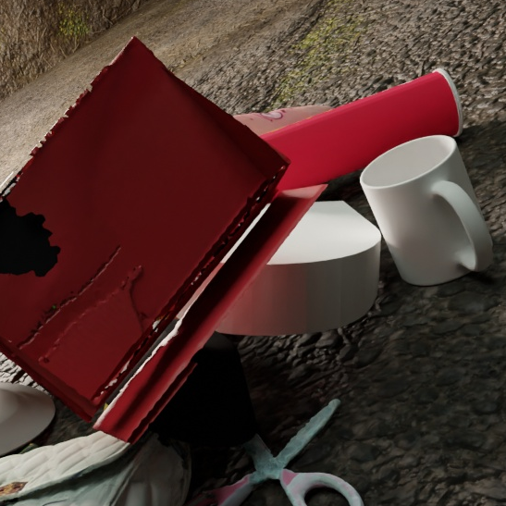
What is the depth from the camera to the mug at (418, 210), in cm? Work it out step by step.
Edges: (403, 143), (453, 280)
Real size parallel to the image plane: about 11.0 cm
Apparent size = sqrt((453 - 403)^2 + (280 - 143)^2) = 146 px
Focal length: about 850 px
Depth = focal length * real size / apparent size = 850 * 11.0 / 146 = 64.0 cm
